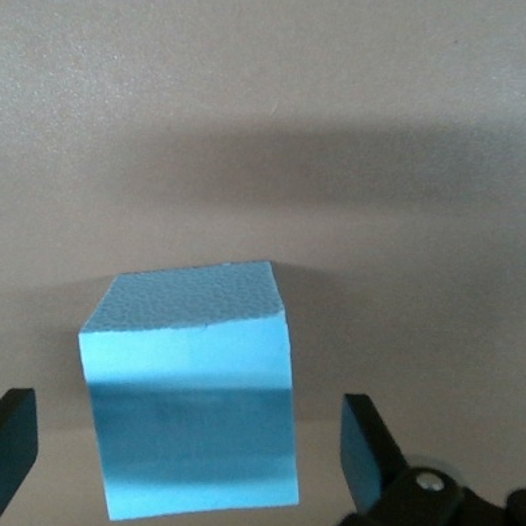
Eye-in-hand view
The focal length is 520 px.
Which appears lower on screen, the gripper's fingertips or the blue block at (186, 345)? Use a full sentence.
The gripper's fingertips are lower in the photo.

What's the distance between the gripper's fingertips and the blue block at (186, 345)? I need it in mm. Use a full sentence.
The distance separating the blue block at (186, 345) from the fingertips is 45 mm.

